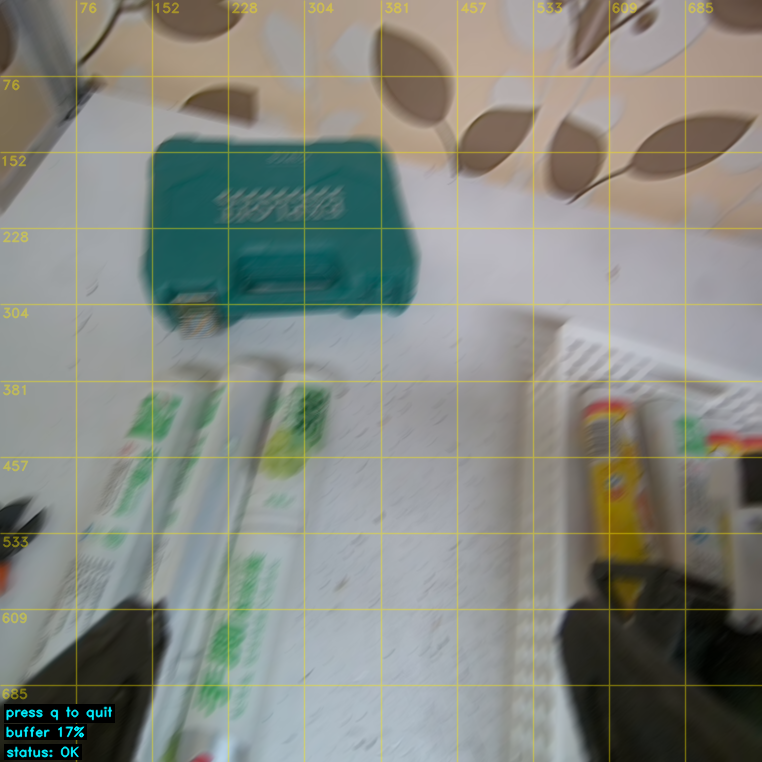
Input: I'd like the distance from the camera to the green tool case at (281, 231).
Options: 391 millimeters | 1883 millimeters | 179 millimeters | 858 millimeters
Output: 391 millimeters
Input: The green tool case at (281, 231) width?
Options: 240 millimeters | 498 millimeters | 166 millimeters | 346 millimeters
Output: 240 millimeters
